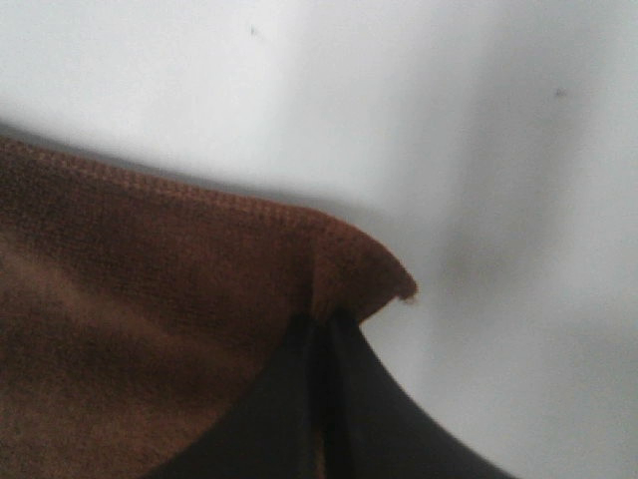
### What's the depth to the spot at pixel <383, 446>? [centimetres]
6.7

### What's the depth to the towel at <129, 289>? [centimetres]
12.7

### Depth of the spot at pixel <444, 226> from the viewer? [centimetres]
13.4

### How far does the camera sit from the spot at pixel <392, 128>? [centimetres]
12.9

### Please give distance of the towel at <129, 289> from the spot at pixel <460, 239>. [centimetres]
8.8

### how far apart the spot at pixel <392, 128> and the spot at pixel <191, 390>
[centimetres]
8.6

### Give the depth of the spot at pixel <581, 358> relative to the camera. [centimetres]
14.3

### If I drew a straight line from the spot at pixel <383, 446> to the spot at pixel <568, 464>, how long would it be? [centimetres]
11.1

